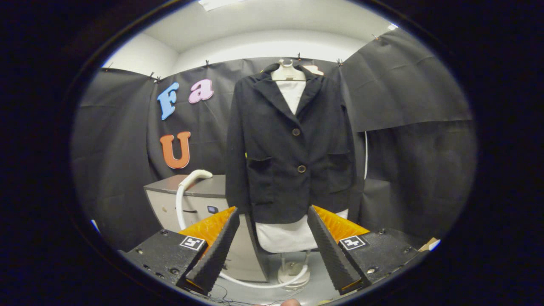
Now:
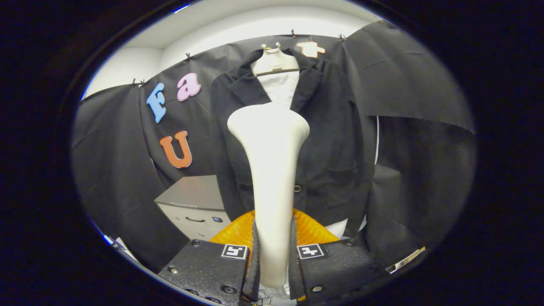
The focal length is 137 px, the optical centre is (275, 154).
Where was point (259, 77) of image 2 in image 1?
[276, 81]
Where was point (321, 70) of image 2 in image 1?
[321, 81]
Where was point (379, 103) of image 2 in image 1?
[367, 119]
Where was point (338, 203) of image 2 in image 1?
[338, 189]
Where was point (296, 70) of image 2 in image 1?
[303, 81]
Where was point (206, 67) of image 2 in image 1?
[221, 77]
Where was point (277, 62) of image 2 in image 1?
[290, 73]
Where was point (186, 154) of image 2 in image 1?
[185, 155]
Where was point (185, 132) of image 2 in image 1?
[189, 133]
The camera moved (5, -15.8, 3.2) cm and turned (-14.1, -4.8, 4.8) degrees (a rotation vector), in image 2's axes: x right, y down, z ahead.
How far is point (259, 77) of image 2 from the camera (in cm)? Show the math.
Match in image 1: (276, 81)
Lens distortion: too large to triangulate
Depth ≈ 31.4 cm
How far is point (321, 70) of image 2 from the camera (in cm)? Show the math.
Match in image 1: (321, 81)
Lens distortion: too large to triangulate
Depth ≈ 29.8 cm
